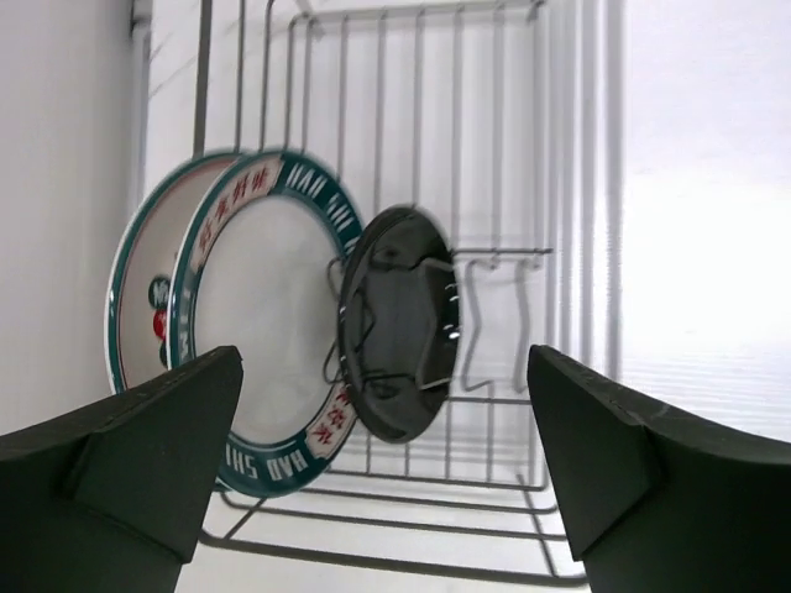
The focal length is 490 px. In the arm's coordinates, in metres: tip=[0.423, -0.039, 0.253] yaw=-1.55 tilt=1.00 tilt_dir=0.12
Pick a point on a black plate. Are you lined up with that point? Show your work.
Black plate: at (399, 328)
Spot straight below the gripper: (430, 353)
Gap right in the picture ~ -0.017 m
Gap up in the picture ~ 0.015 m
Picture right, in the arm's axes = (cos(yaw), sin(yaw)) = (cos(-1.55), sin(-1.55)) = (0.021, -1.000)
Picture up, in the arm's axes = (-sin(yaw), cos(yaw)) = (1.000, 0.021)
Move = gap right * picture right + gap up * picture up = -0.017 * (0.021, -1.000) + 0.015 * (1.000, 0.021) = (0.015, 0.017) m
Goal = tip + move = (0.423, -0.039) + (0.015, 0.017) = (0.438, -0.022) m
Length of the move = sqrt(0.015**2 + 0.017**2) = 0.023 m
Lined up (within 0.02 m)? 0.023 >= 0.02, so no
